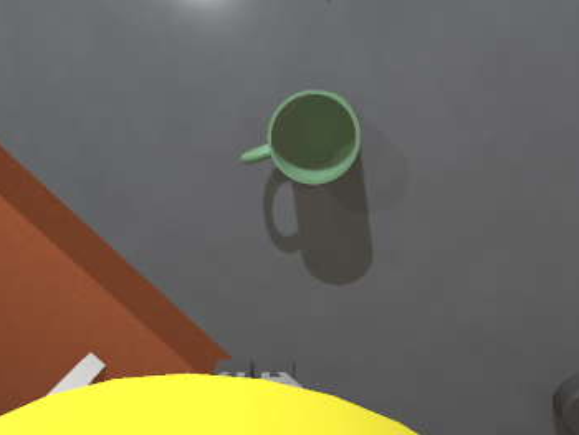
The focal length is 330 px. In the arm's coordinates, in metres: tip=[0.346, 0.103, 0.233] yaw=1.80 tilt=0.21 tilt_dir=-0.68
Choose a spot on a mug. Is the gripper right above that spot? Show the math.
Mug: pixel (310, 138)
Spot straight below the gripper: (323, 169)
Offset right in the image: about -0.014 m
Offset up in the image: about 0.033 m
Image right, in the arm's axes = (cos(yaw), sin(yaw)) = (cos(1.80), sin(1.80)) = (-0.227, 0.974)
Image up, in the arm's axes = (-sin(yaw), cos(yaw)) = (-0.974, -0.227)
Move = offset right * image right + offset up * image up = -0.014 * (-0.227, 0.974) + 0.033 * (-0.974, -0.227) = (-0.029, -0.021) m
Goal = tip + move = (0.346, 0.103) + (-0.029, -0.021) = (0.317, 0.082) m
Length of the move = sqrt((-0.029)^2 + (-0.021)^2) = 0.036 m
Lined up (within 0.02 m)? 0.036 >= 0.02, so no
